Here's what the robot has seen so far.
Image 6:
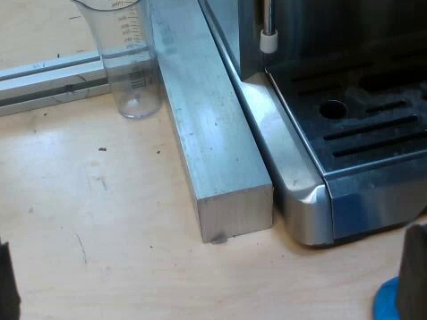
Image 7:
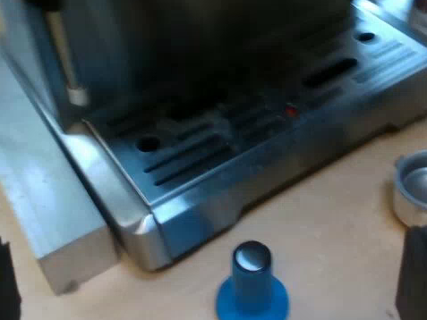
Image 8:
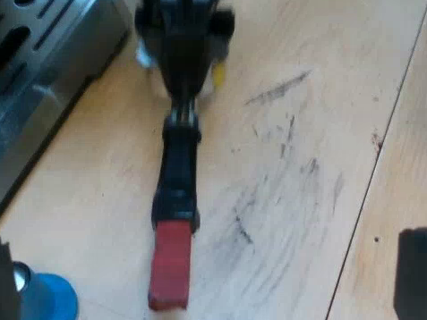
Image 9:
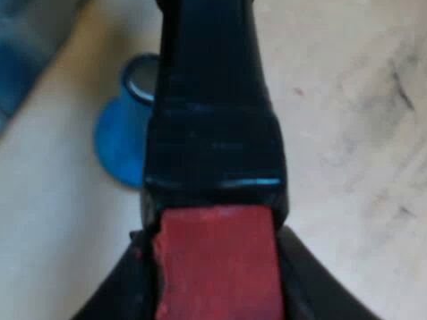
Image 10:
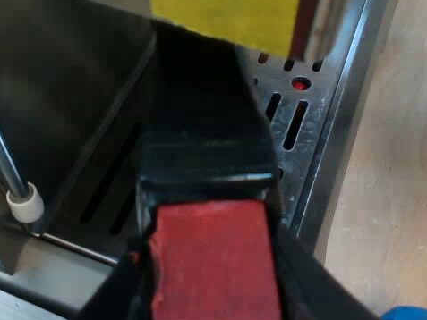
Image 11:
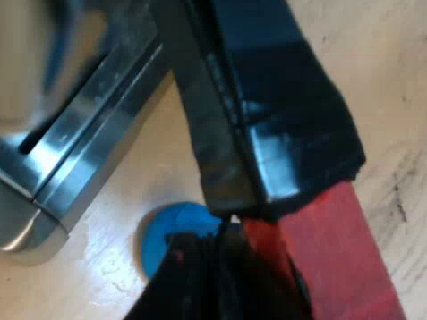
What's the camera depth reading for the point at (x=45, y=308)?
25.9 cm
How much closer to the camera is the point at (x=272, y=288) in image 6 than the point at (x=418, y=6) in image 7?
19.9 cm
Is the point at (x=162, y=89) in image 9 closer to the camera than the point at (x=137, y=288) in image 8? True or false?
True
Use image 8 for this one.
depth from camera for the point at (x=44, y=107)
41.1 cm
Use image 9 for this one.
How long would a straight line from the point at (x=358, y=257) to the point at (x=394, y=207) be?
3.4 cm
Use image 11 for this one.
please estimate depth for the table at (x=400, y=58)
37.2 cm
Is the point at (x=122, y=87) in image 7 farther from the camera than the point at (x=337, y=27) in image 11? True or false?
True
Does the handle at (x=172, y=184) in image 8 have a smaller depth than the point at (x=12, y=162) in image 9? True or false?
False
